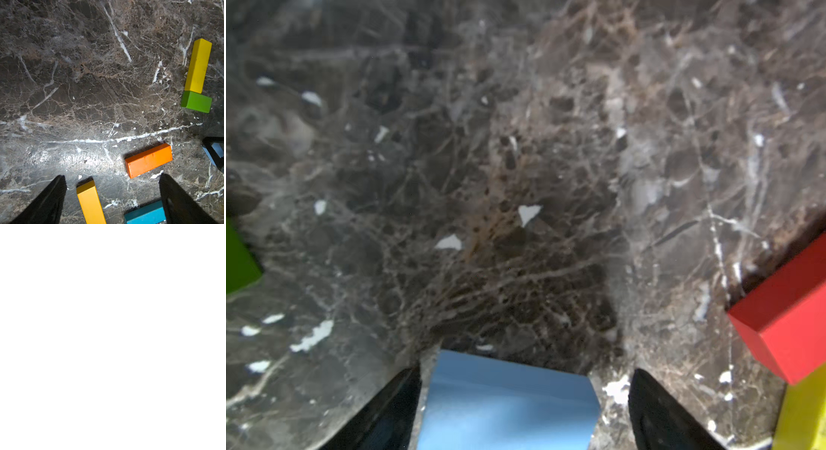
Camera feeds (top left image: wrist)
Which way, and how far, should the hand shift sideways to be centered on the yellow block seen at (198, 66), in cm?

right: 16.1 cm

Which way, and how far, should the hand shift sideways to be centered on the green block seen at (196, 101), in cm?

right: 16.2 cm

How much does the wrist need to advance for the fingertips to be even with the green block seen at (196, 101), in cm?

15.5 cm

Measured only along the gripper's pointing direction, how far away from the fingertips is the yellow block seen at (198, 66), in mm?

177 mm

